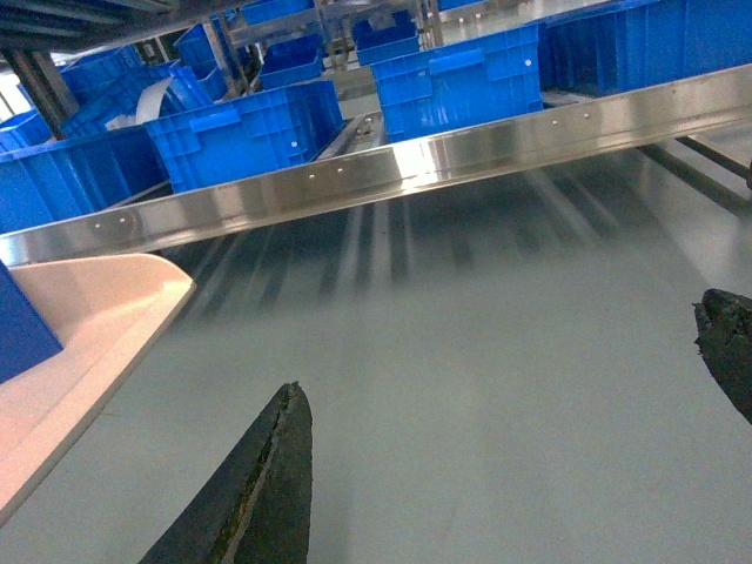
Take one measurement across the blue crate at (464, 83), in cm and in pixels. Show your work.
Actual size ≈ 31.9 cm
Edges: (381, 103), (537, 66)
Apparent size = √((537 − 381)² + (103 − 66)²) = 160 px
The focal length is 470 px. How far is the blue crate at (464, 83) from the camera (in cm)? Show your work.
Distance = focal length × actual size / apparent size = 470 × 31.9 / 160 = 93.7 cm
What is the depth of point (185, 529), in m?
0.065
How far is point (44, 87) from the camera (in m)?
1.578
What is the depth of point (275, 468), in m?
0.078
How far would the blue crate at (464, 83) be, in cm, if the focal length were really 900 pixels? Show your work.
Distance = focal length × actual size / apparent size = 900 × 31.9 / 160 = 179.4 cm
